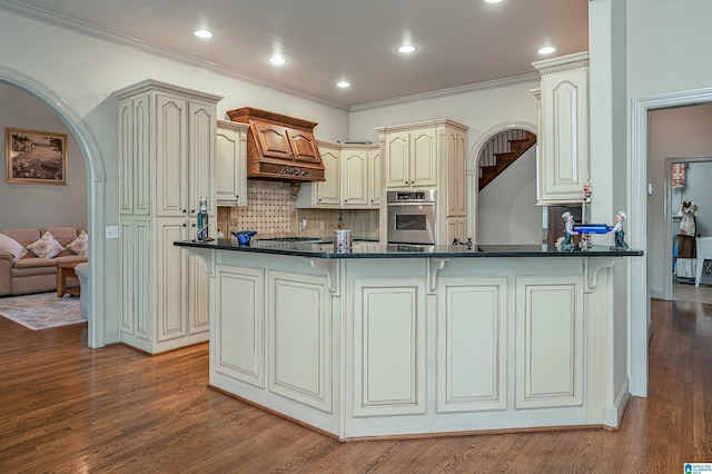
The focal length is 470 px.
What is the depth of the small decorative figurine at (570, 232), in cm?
279.3
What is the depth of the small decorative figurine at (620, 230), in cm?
271.9
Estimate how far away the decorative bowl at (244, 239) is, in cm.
307.4
